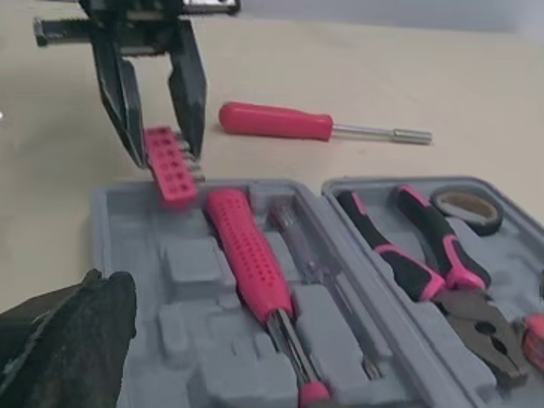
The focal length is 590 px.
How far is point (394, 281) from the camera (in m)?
0.276
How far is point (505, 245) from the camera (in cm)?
33.9
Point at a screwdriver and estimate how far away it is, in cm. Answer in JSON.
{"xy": [243, 119], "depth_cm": 43.4}
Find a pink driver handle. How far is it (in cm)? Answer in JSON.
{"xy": [263, 285], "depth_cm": 25.4}
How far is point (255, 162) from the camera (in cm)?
40.2
